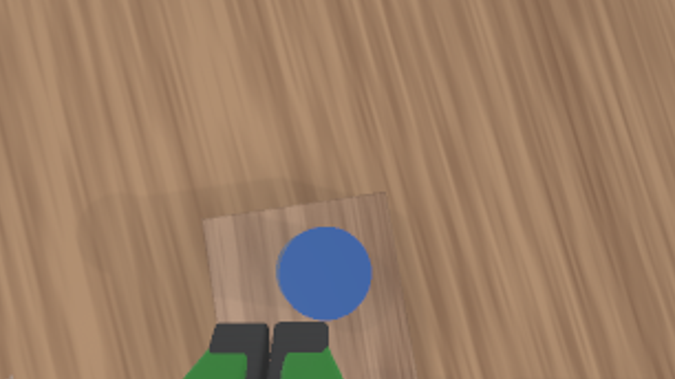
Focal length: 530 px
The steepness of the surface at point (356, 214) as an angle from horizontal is 0°.
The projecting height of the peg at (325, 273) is 2cm.
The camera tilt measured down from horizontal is 78°.
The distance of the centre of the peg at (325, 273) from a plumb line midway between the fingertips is 2cm.
